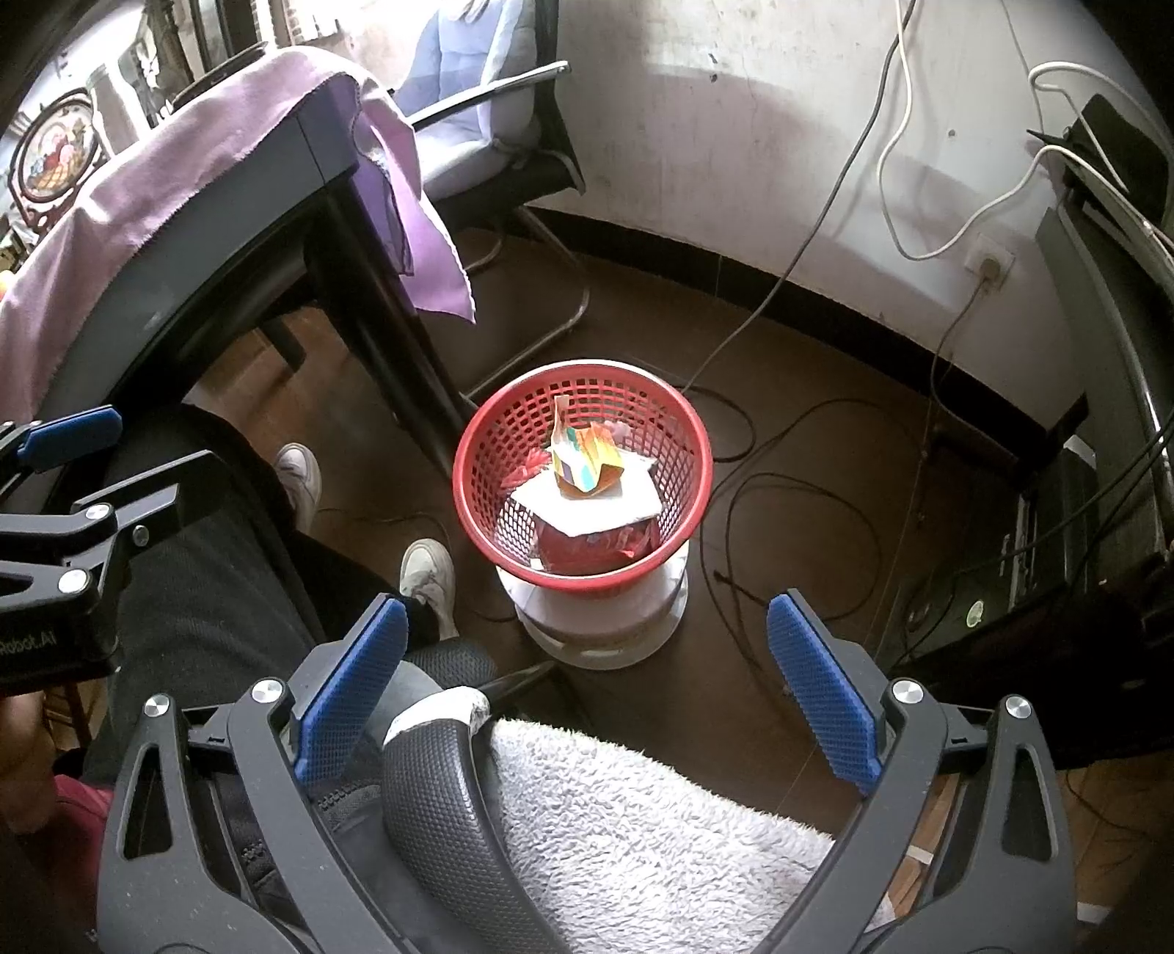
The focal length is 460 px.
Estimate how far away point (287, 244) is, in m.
0.268
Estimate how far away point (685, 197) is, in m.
0.896
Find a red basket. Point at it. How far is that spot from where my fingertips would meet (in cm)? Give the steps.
Where the fingertips would meet: pixel (592, 596), depth ≈ 12.9 cm
Red basket: pixel (515, 422), depth ≈ 42.4 cm
Forward = object depth - fingertip depth = 42.4 - 12.9 = 29.5 cm
Right of the fingertips ≈ -7.1 cm
Down from the fingertips ≈ -8.2 cm
Straight-line distance = √(forward² + right² + down²) = √(29.5² + (-7.1)² + (-8.2)²) = 31.4 cm
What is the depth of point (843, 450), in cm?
83.2
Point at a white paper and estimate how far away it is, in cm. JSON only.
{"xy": [633, 498], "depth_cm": 38.0}
